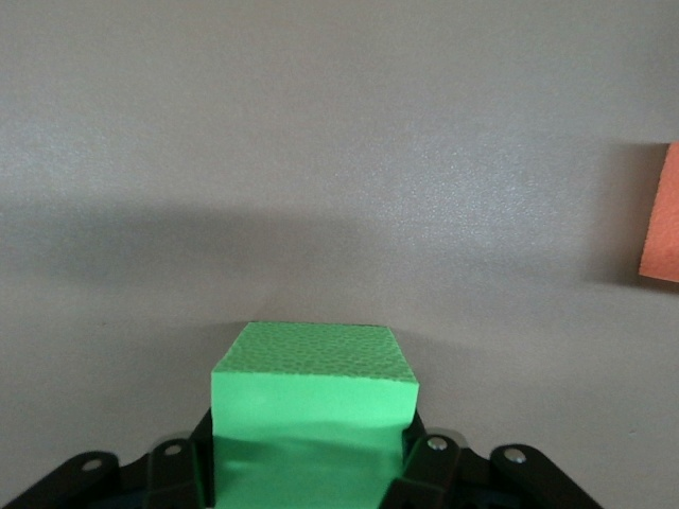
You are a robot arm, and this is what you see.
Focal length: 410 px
spatial distance the surface at (48,364) to the green block at (313,387): 12 centimetres
the surface at (153,420) depth from viewpoint: 17 centimetres
which farther the surface at (48,364) or the green block at (313,387): The surface at (48,364)
the surface at (454,209) camera range: 17 centimetres
the surface at (644,212) camera range: 18 centimetres
line length the surface at (260,127) to the surface at (501,360): 14 centimetres
front-most of the surface at (260,127), the surface at (243,368): The surface at (243,368)
the surface at (501,360) z distance from camera: 18 centimetres
